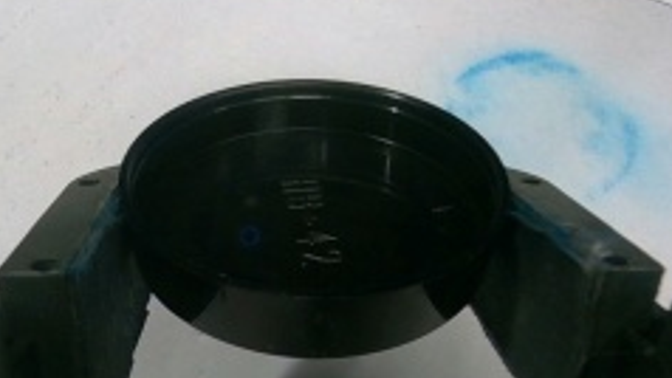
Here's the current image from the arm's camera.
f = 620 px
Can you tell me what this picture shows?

A dark gripper holds a round, shallow black lid-like object between its two jaws above a white surface with a blue smudge on it.

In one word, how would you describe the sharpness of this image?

Blurry

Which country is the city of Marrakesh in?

Marrakesh is in Morocco.

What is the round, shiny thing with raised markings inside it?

It looks like a black plastic lid or cap.

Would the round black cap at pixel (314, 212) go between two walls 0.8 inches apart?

no

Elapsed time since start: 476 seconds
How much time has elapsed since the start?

476 seconds have elapsed since the start.

